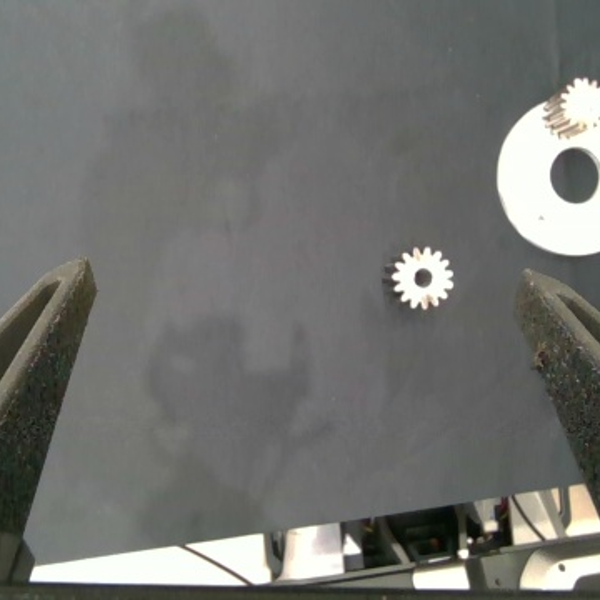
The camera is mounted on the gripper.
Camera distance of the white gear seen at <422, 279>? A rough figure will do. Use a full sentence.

The depth of the white gear seen at <422, 279> is 0.45 metres.

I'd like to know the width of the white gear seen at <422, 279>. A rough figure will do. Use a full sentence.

In reality, the white gear seen at <422, 279> is 0.05 metres wide.

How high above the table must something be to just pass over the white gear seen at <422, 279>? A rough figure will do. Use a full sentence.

Measured up from the table, the highest point of the white gear seen at <422, 279> is at 0.03 metres.

